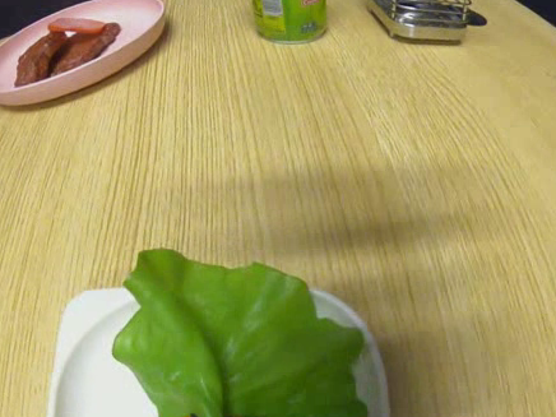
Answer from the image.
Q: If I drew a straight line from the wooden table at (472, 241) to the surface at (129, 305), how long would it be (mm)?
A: 172 mm
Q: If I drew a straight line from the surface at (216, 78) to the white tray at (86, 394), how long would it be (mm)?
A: 260 mm
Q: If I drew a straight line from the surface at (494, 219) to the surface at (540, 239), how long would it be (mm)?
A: 30 mm
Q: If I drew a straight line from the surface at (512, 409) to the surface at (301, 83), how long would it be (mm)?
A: 261 mm
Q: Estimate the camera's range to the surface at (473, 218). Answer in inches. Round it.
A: 8 in
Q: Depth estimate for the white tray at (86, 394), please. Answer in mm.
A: 154 mm
